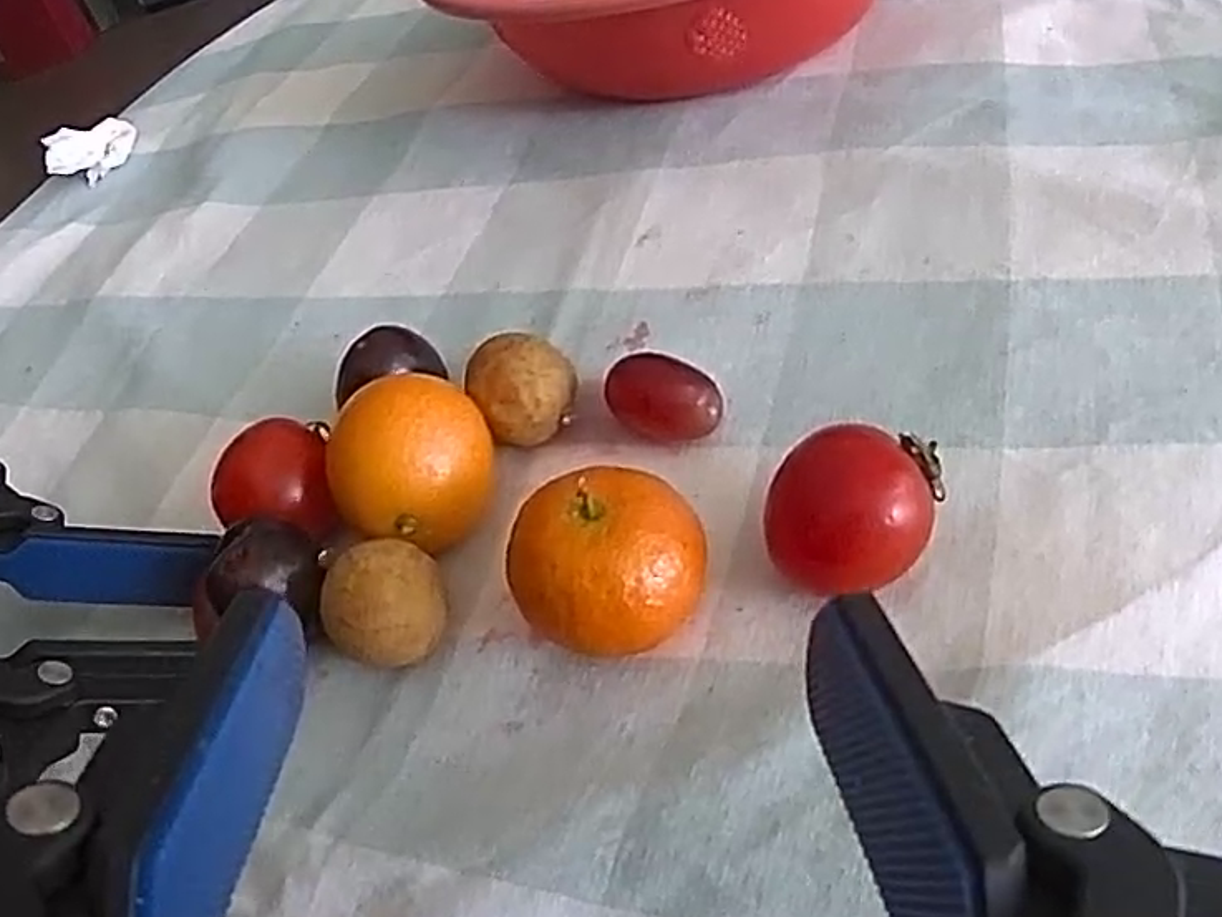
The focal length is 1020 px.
**Question:** Which side of the white tissue, right or left in the image, would need padding to protect it from a sideways knock against the big orange at (604,551)?
**Answer:** right

**Question:** Suppose the white tissue is rotated so it points at the big orange at (604,551). Does it then point right or left in the camera's view?
**Answer:** right

**Question:** If depth is the z coordinate along the optical axis, pointing away from the lens, is the depth of the white tissue lower than that of the big orange at (604,551)?
**Answer:** no

**Question:** Would the lens need a longer focus distance for the big orange at (604,551) than for the white tissue?
**Answer:** no

